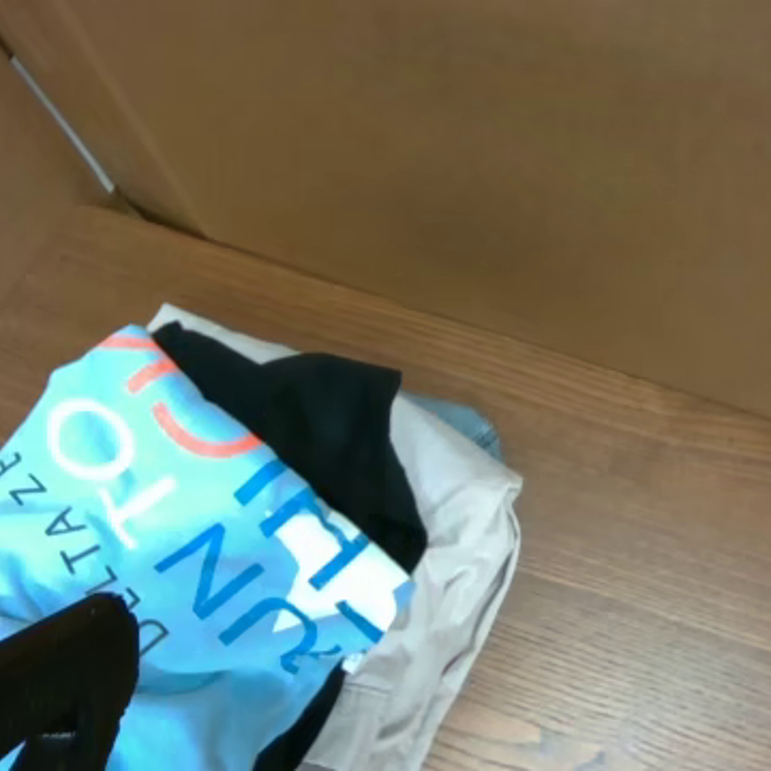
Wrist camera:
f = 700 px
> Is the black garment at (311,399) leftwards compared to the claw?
Yes.
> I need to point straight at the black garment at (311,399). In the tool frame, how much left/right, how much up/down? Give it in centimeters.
9.0cm to the left, 10.6cm down.
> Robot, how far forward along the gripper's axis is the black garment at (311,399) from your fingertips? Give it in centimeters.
27.7cm.
